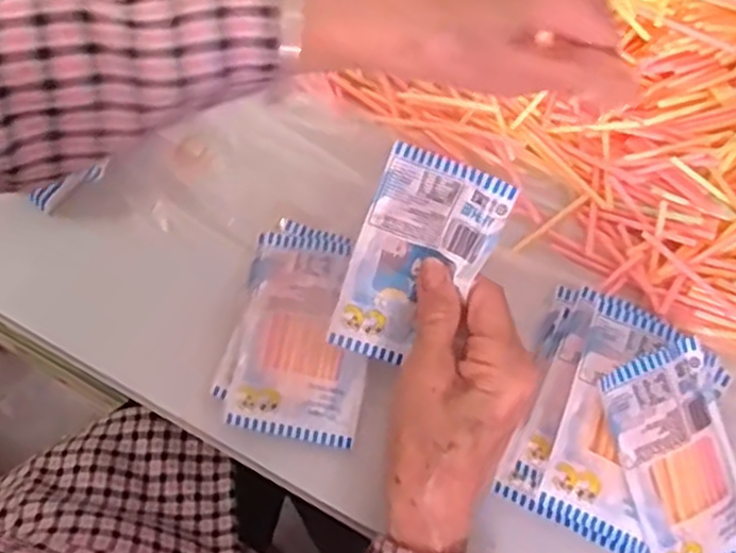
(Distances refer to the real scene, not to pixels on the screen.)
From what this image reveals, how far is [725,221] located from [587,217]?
7.1 centimetres

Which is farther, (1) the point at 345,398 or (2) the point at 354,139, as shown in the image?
(2) the point at 354,139

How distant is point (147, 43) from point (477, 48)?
0.128 metres

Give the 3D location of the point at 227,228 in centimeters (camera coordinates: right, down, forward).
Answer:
(-8.1, -2.8, 42.2)

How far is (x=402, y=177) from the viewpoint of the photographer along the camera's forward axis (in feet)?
1.192

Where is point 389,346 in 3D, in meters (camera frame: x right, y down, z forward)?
(0.010, 0.033, 0.363)

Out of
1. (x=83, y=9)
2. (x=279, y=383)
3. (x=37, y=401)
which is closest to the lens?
(x=83, y=9)

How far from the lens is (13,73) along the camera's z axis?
0.272 meters

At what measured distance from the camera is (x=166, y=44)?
0.280 meters

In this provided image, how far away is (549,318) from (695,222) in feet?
0.320

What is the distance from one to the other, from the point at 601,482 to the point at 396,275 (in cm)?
13.1

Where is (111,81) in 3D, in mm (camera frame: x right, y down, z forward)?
(-102, -77, 288)

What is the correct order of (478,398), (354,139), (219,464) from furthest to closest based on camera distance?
(219,464)
(354,139)
(478,398)

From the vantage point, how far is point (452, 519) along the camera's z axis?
323mm

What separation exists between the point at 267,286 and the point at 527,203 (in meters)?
0.155

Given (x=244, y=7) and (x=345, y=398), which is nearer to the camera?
(x=244, y=7)

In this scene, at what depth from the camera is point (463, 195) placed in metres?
0.351

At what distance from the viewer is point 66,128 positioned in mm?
295

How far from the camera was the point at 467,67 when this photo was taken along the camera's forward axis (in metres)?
0.297

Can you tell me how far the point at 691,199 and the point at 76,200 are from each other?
0.347 meters

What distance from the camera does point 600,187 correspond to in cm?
43.1

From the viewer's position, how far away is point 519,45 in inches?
11.85

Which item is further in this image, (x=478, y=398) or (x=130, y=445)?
(x=130, y=445)
